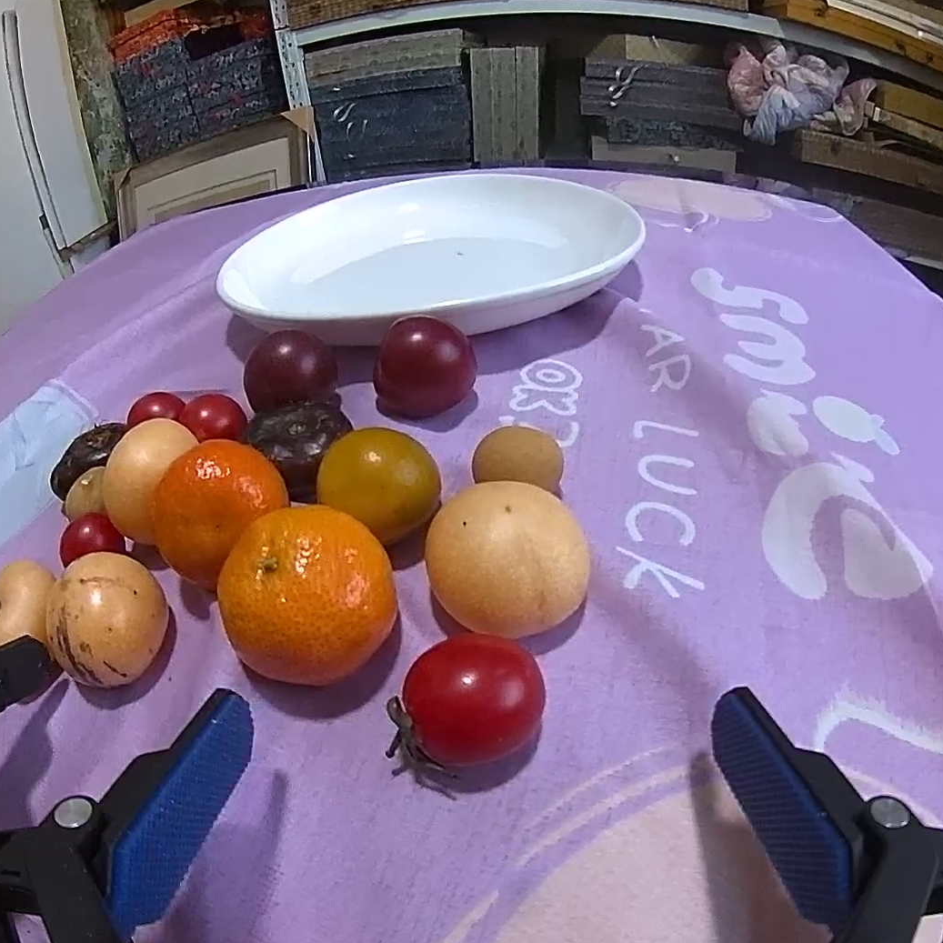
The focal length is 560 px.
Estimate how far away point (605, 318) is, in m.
0.26
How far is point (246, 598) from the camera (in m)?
0.13
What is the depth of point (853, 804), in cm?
6.4
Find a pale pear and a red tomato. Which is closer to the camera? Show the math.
Pale pear: at (508, 559), depth ≈ 13.8 cm
Red tomato: at (474, 700), depth ≈ 11.6 cm
Depths: 11.6 < 13.8
Closer: red tomato
